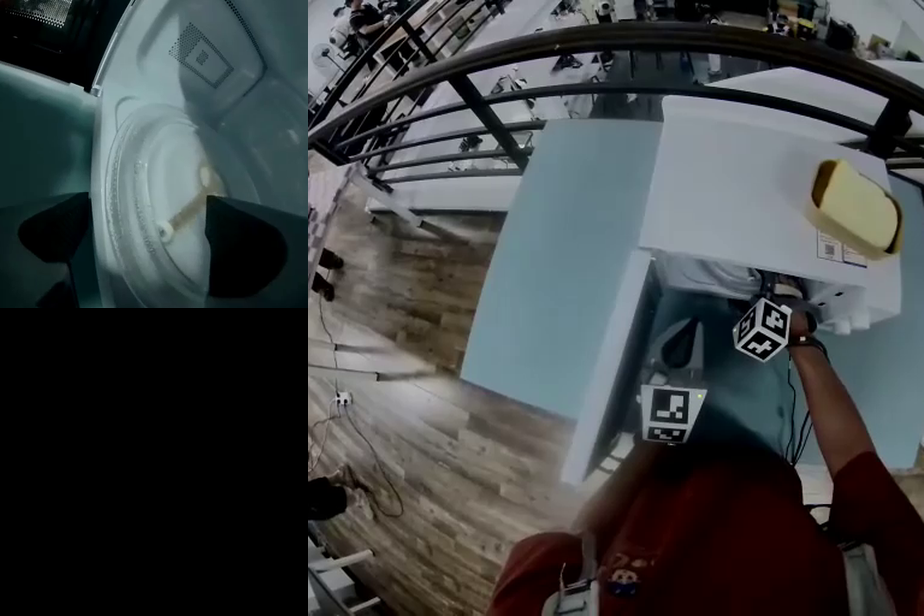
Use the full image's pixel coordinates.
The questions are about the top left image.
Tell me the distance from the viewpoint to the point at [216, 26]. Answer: 12.3 cm
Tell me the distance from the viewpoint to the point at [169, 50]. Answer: 15.4 cm
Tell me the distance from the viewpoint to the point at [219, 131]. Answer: 29.2 cm
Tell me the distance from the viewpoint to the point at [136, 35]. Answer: 11.1 cm
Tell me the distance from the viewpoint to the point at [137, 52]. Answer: 13.1 cm
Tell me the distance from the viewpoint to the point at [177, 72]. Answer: 18.8 cm
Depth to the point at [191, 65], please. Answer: 18.6 cm
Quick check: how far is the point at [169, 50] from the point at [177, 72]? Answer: 4.1 cm
